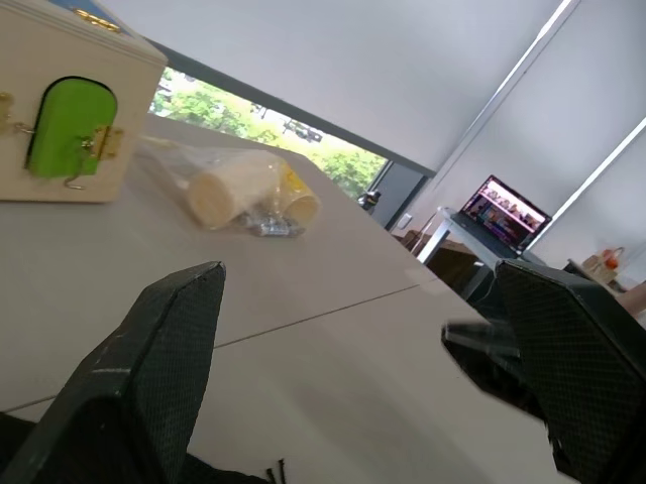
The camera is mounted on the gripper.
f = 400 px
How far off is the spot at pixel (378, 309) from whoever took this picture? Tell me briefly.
451 millimeters from the camera.
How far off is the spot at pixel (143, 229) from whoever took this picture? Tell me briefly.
335 millimeters, roughly.
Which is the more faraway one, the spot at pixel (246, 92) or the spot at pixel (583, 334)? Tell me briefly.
The spot at pixel (246, 92), it's more distant.
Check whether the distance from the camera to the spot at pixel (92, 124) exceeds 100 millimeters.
yes
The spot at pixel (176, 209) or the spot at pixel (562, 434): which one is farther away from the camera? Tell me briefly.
Farther: the spot at pixel (176, 209)
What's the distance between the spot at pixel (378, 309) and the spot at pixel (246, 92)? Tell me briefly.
561 millimeters or so.
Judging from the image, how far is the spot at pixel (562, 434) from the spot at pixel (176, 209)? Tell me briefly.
approx 373 millimeters
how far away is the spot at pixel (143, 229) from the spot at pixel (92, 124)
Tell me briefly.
Best guess: 97 millimeters.
